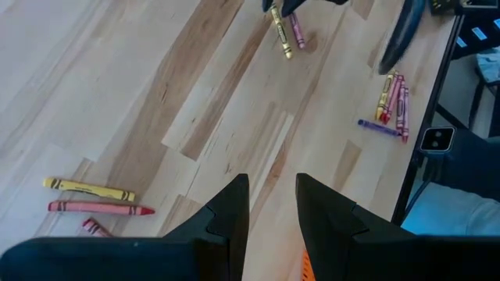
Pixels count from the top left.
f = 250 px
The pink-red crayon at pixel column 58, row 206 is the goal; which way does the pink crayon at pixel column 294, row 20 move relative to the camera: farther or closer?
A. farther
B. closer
B. closer
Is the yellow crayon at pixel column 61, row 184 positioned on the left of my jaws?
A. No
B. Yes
B. Yes
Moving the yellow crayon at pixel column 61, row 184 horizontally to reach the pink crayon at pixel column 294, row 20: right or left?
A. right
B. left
A. right
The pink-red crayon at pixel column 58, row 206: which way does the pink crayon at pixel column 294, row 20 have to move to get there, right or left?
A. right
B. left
B. left
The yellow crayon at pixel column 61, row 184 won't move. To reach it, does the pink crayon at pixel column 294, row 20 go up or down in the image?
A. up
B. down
B. down
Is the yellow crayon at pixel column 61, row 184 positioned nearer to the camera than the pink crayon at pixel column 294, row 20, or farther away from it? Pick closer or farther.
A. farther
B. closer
B. closer
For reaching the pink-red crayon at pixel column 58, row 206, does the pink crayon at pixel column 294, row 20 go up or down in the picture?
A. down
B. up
A. down
